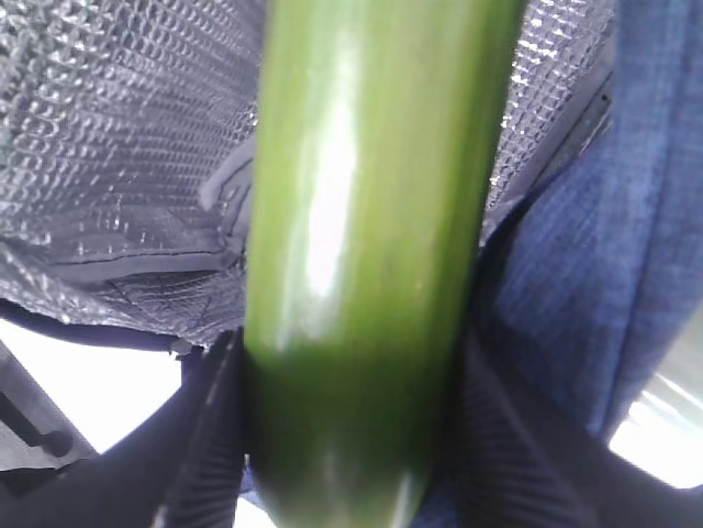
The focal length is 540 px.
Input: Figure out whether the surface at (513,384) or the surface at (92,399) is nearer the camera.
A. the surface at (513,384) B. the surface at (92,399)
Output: A
